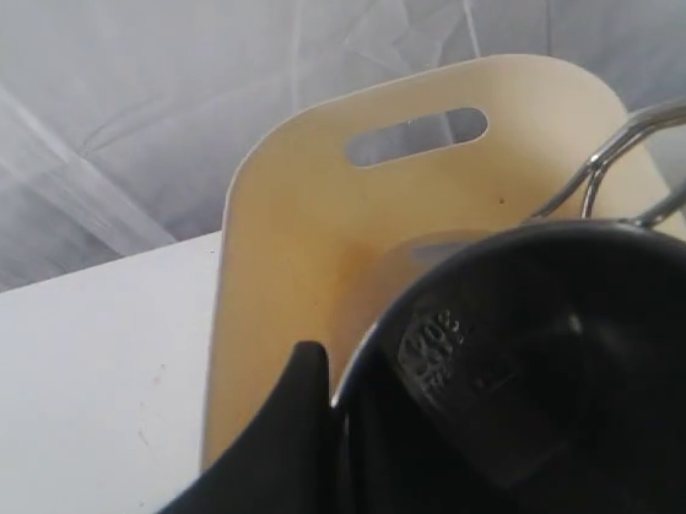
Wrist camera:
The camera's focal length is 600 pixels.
### I'm wondering how far the surface at (x=680, y=55) is from the surface at (x=474, y=48). No need to be exact.
15 cm

### Estimate the camera's range to the surface at (x=179, y=171). No need to be exact.
49 cm

### The surface at (x=243, y=383) — depth? No need to be exact.
25 cm

